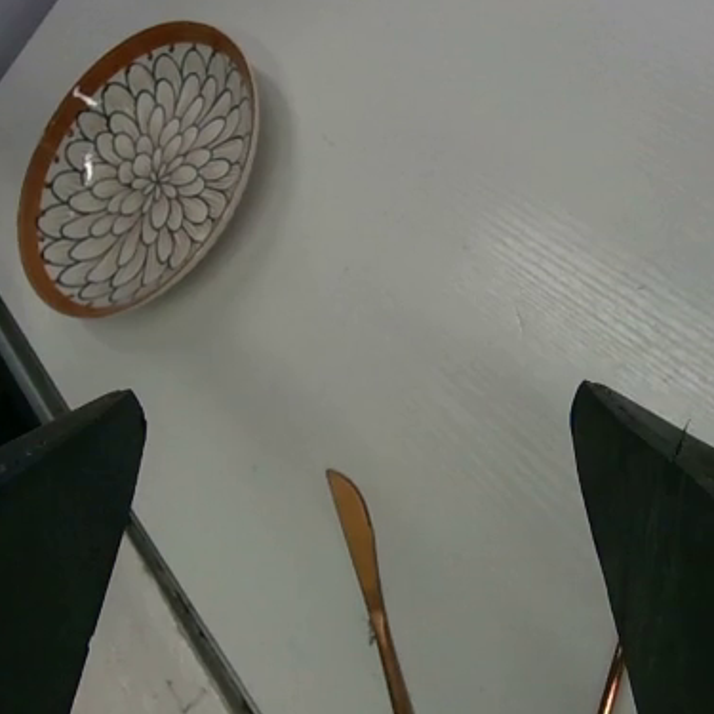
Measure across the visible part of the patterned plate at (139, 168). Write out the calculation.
Physical size ≈ 20.6 cm
Opposite edges: (53, 307), (224, 35)
Apparent size = √((224 - 53)² + (307 - 35)²) = 321 px
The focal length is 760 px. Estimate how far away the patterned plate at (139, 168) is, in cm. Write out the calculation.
Distance from the camera = focal length × physical size / apparent size = 760 × 20.6 / 321 = 48.8 cm
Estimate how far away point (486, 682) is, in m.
0.308
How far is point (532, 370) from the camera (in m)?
0.339
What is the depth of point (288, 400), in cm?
39.8
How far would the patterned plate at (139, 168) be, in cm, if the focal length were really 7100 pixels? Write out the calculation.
Distance from the camera = focal length × physical size / apparent size = 7100 × 20.6 / 321 = 455.6 cm
